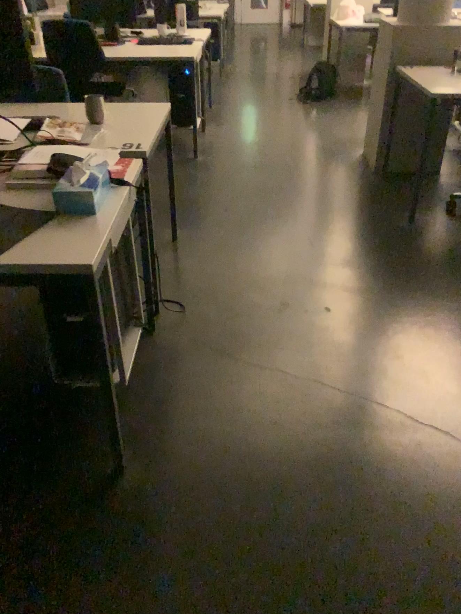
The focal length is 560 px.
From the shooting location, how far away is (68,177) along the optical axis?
64.7 inches

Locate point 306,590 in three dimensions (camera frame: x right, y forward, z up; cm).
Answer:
(19, 140, -70)

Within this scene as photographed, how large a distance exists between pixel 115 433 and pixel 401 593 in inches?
34.7

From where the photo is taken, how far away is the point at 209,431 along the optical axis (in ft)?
6.12

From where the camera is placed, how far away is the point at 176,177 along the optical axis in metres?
3.89

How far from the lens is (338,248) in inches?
118

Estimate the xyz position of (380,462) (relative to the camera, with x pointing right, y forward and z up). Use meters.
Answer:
(0.46, 1.75, -0.48)

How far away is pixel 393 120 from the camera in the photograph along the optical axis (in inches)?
152

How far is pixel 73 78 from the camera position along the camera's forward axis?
3842 mm

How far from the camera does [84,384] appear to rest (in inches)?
72.0

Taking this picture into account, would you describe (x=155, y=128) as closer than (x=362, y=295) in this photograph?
Yes

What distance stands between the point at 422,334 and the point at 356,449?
29.2 inches

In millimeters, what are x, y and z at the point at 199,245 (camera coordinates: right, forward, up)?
(-169, 3053, 336)

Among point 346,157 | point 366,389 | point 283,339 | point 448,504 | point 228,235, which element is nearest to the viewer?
point 448,504

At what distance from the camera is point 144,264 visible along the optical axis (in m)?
2.26

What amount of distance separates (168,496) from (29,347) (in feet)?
3.11

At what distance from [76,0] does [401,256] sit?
3.27m

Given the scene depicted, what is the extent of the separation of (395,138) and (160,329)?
2453 mm

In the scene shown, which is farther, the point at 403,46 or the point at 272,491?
the point at 403,46

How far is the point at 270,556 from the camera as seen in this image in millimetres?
1480

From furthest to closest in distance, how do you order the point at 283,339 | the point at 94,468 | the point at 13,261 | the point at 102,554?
the point at 283,339
the point at 94,468
the point at 102,554
the point at 13,261

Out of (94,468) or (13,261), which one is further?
(94,468)

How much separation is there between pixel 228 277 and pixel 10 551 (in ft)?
5.25
